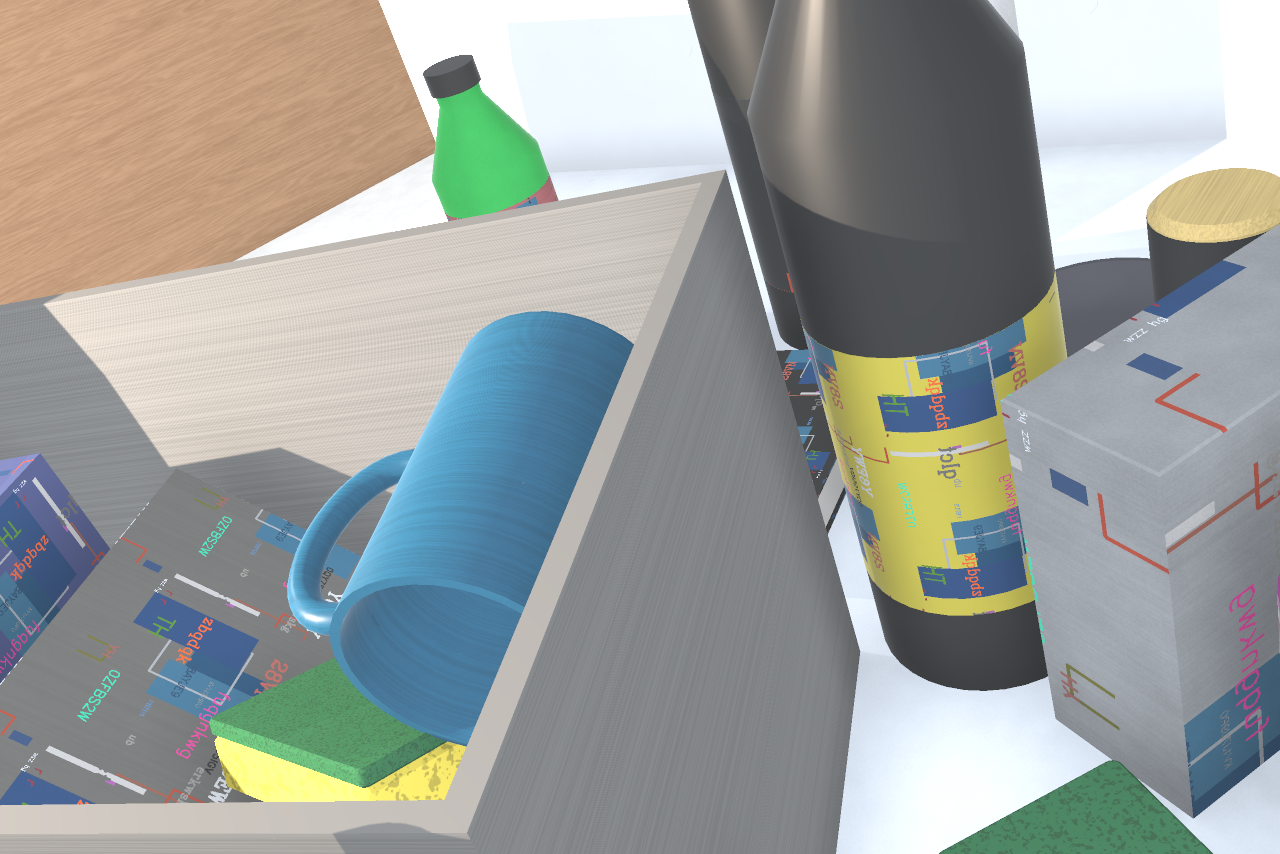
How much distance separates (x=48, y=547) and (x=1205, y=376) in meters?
0.408

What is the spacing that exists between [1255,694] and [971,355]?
143 millimetres

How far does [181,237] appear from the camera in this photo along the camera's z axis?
10.652 feet

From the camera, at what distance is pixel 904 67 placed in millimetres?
373

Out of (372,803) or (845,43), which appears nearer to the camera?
(372,803)

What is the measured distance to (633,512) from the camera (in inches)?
12.11

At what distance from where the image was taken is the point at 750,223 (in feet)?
2.368

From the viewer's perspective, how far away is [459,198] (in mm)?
739

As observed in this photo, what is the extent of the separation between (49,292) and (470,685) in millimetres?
3062

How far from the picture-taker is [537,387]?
1.252ft

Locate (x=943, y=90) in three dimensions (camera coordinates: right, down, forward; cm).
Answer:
(8.8, -9.7, 37.4)

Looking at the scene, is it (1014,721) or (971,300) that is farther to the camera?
(1014,721)

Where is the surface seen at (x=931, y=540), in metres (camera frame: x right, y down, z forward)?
(0.104, 0.041, 0.462)

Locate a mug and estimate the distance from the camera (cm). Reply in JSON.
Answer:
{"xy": [462, 521], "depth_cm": 34.2}

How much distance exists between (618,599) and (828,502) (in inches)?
13.00

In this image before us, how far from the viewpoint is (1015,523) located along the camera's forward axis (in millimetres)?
454

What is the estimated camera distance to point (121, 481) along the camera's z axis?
56.4 centimetres

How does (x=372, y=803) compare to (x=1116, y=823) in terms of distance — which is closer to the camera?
(x=372, y=803)
